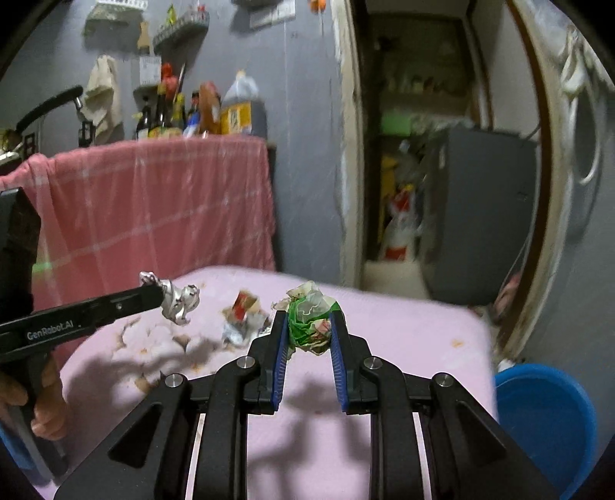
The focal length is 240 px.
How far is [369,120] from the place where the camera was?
1.225 meters

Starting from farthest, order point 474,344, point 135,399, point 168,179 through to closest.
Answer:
point 168,179 → point 474,344 → point 135,399

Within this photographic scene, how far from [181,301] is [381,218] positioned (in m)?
1.491

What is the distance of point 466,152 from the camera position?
2.390ft

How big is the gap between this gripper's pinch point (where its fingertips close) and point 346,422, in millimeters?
89

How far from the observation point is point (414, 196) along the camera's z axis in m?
1.419

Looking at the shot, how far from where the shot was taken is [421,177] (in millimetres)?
1378

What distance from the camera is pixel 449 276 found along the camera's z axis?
95.9 cm

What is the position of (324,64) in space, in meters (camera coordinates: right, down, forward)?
(0.057, -0.556, 0.517)

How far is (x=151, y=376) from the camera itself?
164 mm

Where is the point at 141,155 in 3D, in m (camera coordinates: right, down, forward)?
(-0.257, -0.158, 0.280)

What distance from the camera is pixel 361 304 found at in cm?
28.7

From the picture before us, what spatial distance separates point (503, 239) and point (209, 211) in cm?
114.6

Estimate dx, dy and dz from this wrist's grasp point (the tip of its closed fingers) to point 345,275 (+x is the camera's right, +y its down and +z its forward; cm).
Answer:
(13.0, 2.7, 62.6)

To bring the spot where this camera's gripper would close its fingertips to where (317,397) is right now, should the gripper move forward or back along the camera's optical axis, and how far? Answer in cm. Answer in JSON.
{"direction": "forward", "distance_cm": 3.4}

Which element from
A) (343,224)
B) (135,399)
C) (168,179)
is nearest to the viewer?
(135,399)

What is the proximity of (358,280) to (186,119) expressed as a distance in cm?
85.5

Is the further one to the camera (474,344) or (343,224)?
(343,224)

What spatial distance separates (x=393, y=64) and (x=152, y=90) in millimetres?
1723

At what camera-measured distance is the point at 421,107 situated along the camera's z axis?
1.401 meters

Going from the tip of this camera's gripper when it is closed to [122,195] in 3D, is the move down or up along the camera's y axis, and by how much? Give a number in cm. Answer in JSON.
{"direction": "up", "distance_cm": 12.7}

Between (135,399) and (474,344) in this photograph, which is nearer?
(135,399)

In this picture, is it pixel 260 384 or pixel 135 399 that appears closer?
pixel 260 384

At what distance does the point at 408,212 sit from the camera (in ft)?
4.684

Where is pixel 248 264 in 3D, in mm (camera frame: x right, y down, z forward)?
(-148, 20, 602)

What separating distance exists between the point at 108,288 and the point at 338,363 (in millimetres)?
360

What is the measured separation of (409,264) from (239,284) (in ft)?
4.576
